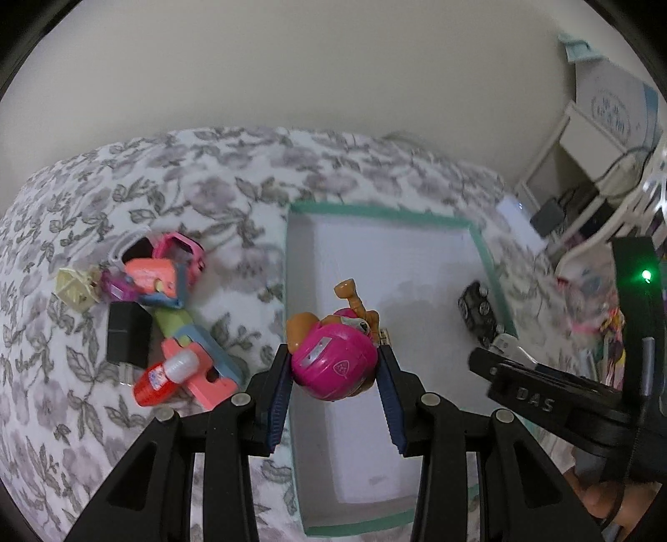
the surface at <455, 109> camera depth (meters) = 0.375
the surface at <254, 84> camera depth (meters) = 0.330
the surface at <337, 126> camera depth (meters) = 0.419
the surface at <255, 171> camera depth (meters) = 0.311
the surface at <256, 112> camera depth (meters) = 0.378
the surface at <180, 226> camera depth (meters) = 0.251
